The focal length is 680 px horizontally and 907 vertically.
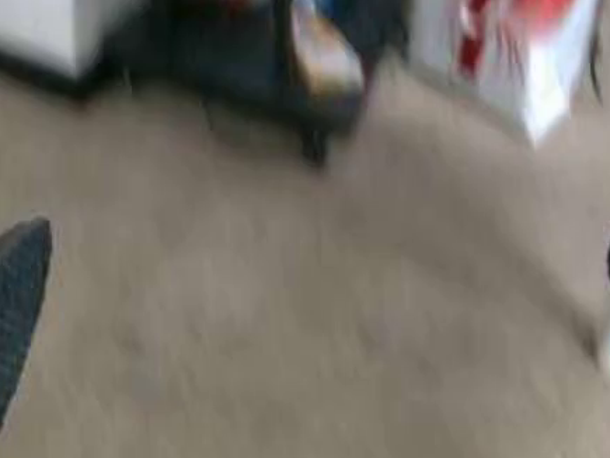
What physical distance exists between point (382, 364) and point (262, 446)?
0.564 feet

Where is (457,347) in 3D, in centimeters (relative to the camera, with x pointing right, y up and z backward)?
(17.7, -10.5, -81.6)

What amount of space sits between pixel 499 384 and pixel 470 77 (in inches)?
23.04

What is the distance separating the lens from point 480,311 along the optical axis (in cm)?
87.0

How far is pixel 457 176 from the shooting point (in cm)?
108.7

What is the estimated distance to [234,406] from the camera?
27.29 inches

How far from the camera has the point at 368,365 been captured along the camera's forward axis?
766mm

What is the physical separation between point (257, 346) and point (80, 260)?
0.229 m

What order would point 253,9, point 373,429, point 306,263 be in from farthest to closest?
point 253,9 > point 306,263 > point 373,429

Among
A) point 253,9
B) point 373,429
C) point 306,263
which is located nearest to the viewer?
point 373,429

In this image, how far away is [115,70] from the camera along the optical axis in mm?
1092

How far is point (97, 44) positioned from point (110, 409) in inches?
21.28

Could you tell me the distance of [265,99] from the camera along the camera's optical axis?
100.2cm

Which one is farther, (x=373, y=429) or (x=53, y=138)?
(x=53, y=138)

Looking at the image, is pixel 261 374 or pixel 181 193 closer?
pixel 261 374

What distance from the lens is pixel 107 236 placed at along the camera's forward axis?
83.9cm

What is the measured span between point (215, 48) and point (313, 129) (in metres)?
0.202

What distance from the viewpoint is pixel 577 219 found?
1.065 meters

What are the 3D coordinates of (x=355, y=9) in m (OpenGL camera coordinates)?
(0.090, 0.306, -1.271)

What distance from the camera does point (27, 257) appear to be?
0.103 metres

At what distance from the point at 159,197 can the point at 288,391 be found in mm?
308

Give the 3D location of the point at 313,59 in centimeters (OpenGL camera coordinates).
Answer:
(1.0, 19.4, -104.8)
